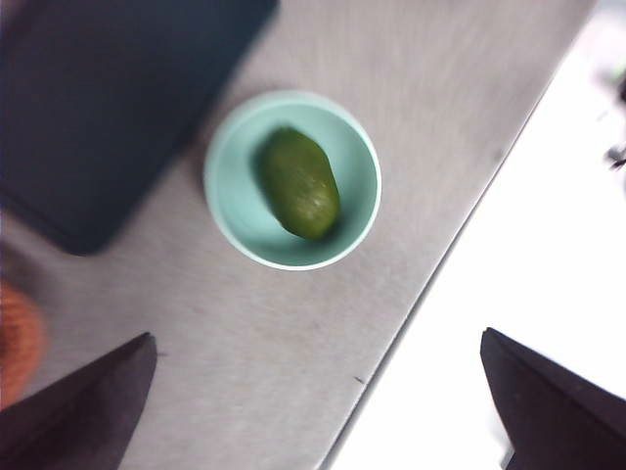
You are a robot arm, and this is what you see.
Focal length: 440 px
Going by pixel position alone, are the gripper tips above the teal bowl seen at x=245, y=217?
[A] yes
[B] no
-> [B]
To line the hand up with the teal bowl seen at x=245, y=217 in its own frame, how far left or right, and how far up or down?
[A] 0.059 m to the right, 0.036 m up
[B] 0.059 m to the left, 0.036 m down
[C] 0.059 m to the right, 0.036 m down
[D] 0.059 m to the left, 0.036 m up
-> [B]
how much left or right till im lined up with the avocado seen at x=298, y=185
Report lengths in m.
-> 0.016 m to the left
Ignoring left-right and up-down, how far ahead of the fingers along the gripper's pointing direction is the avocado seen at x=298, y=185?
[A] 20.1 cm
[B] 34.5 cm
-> [A]
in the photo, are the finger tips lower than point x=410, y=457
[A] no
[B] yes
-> [A]
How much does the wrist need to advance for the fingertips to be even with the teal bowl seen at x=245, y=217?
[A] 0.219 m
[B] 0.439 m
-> [A]
